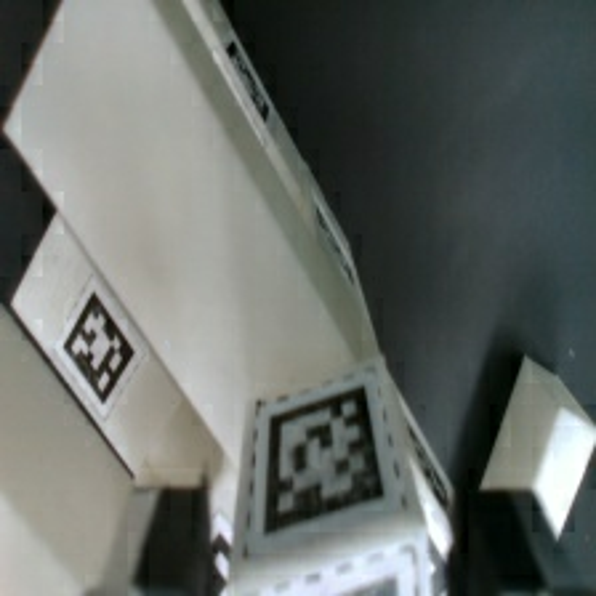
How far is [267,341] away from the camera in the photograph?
0.288ft

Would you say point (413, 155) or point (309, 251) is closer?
point (309, 251)

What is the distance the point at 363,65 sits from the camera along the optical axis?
0.581 feet

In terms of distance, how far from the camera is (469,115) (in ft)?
0.602

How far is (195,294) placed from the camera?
85 millimetres

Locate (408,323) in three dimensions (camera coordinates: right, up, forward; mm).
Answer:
(51, -8, 201)

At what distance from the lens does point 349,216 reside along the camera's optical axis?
190mm

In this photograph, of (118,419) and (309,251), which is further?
(118,419)

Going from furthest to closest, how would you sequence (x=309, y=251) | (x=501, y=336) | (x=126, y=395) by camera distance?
1. (x=501, y=336)
2. (x=126, y=395)
3. (x=309, y=251)

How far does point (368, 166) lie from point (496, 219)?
0.201 feet

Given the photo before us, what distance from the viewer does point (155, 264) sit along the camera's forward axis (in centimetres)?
8.4

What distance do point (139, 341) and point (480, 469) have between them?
17.1 centimetres

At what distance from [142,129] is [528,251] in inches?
7.08

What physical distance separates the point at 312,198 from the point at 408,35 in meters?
0.060

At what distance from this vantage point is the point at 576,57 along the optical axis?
7.11 inches

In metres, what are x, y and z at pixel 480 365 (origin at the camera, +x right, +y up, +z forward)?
(0.088, -0.020, 0.207)

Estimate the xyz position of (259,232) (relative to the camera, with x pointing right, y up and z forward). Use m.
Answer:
(-0.009, 0.007, 0.083)

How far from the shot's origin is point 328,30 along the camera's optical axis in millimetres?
174

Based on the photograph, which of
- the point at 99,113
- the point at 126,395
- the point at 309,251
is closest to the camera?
the point at 99,113

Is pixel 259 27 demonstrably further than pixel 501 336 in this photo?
No

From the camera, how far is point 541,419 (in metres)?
0.189

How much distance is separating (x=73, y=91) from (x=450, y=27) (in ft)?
0.490

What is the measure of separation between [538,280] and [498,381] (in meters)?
0.033
